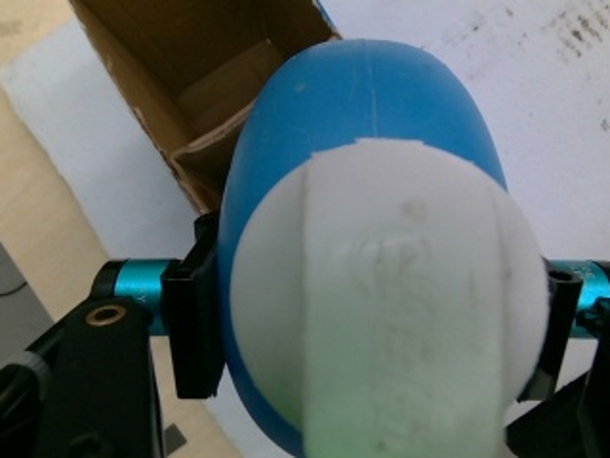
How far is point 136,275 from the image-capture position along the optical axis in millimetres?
85

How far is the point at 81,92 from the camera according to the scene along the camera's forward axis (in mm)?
367

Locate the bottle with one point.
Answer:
(368, 144)

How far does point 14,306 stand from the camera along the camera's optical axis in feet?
3.57

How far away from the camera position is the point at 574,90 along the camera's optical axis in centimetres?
34.4

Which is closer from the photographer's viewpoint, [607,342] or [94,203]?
[607,342]

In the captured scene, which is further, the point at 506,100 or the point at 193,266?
the point at 506,100

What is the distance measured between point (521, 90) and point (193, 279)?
35.9 centimetres

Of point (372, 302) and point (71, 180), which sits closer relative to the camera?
point (372, 302)

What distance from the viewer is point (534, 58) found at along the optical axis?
34.6 centimetres

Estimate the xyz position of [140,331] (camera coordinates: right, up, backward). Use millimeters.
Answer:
(-27, -17, -68)

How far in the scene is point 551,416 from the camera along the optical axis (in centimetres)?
35.4

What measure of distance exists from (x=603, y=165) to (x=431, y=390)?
1.256ft

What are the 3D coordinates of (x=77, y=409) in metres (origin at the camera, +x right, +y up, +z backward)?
(-0.029, -0.023, -0.054)

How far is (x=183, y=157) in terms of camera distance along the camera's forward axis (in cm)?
18.9

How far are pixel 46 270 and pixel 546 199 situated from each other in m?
0.44

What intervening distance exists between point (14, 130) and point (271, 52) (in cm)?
24.0

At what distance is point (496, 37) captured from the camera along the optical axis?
34.7cm
